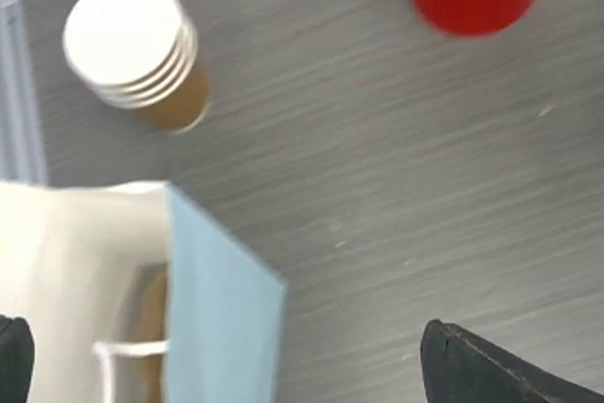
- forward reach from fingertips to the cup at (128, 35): 34 cm
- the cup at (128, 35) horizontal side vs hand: Left
